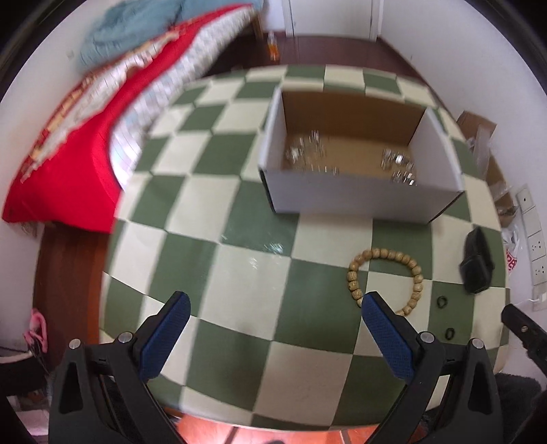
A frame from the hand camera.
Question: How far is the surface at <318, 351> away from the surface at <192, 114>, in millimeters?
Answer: ~378 millimeters.

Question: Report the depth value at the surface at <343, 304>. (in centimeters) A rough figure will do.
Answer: ~17 centimeters.

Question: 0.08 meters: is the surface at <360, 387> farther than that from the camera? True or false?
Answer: True.

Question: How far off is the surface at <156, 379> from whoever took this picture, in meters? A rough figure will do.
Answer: ~0.16 meters.

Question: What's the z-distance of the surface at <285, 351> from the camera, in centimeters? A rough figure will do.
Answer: ~16 centimeters.

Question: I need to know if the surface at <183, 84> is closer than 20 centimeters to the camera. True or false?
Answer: False.

